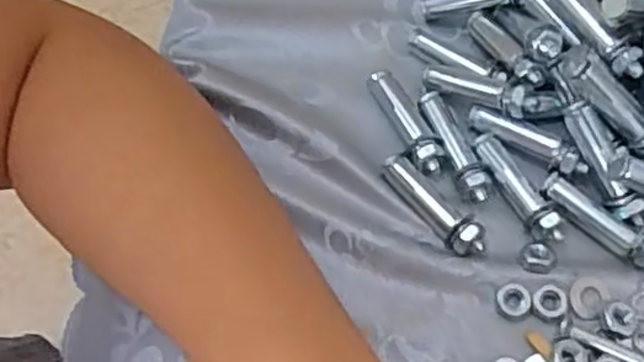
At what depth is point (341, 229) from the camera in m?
0.32

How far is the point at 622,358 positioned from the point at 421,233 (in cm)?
8.9

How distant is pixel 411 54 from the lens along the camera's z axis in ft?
1.16

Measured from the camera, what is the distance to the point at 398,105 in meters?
0.34

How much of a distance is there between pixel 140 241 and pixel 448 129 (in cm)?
14.2

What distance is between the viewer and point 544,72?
32.5 centimetres

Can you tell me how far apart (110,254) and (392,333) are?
0.11m

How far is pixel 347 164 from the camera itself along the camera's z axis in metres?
0.33

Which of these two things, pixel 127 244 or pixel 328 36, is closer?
pixel 127 244

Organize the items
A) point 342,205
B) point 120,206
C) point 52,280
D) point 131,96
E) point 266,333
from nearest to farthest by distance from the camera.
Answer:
1. point 266,333
2. point 120,206
3. point 131,96
4. point 342,205
5. point 52,280

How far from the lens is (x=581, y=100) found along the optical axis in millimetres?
306

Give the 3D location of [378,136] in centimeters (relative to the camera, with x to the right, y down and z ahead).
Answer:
(2.5, -2.0, 33.4)

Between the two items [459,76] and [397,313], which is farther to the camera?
[459,76]

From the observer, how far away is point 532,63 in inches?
12.75

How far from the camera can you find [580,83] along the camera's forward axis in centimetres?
30.1

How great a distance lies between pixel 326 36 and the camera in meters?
0.37

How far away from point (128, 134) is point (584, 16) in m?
0.19

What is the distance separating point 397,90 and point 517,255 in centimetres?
9.2

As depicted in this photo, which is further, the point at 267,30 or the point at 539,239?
the point at 267,30

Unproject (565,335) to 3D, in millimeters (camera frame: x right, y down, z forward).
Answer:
(91, 58, 284)

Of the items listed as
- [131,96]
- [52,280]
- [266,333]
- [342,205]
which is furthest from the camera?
[52,280]

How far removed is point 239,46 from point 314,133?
63 mm

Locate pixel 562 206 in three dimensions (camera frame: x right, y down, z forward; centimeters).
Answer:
(9.9, 1.0, 31.1)
